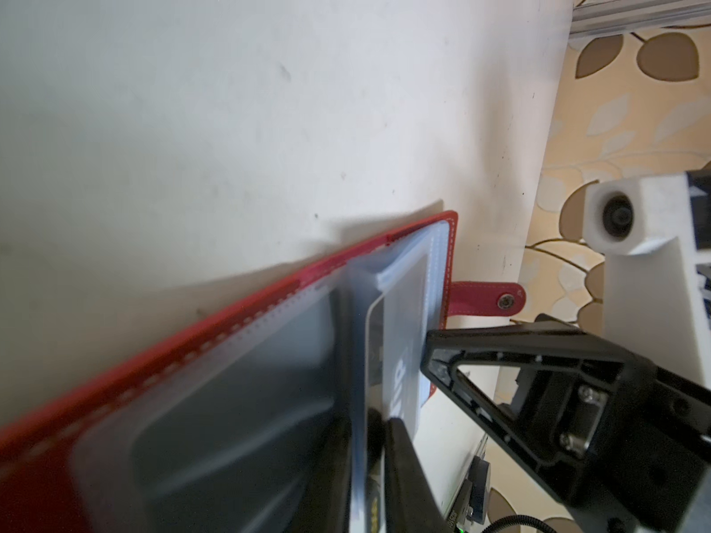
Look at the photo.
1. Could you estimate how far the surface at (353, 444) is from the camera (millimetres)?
92 millimetres
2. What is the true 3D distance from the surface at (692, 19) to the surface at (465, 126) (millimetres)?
679 millimetres
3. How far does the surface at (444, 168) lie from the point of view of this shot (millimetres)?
135 millimetres
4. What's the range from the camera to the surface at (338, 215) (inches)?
3.2 inches
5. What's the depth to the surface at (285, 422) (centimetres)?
7.9 centimetres
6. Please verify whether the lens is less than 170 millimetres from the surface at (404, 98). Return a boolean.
true
